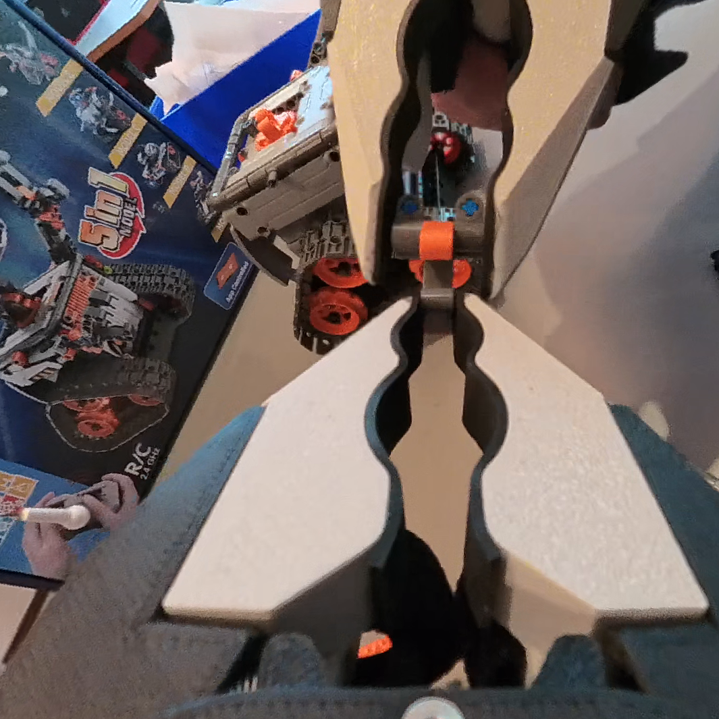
Looking at the surface at (709, 90) and the surface at (387, 165), what sits nearer the lens is the surface at (387, 165).
The real-world distance between the surface at (412, 348) and the surface at (387, 165) is approximately 0.049 m.
Comparing how far the surface at (471, 680) and the surface at (607, 670) are from the camera, the farther is the surface at (471, 680).
The camera's distance to the surface at (556, 245) comes out to 0.293 m.
Of the surface at (412, 348) and the surface at (343, 588), the one nearer the lens is the surface at (343, 588).
The real-world distance between the surface at (471, 680) and the surface at (709, 90) is approximately 0.321 m.
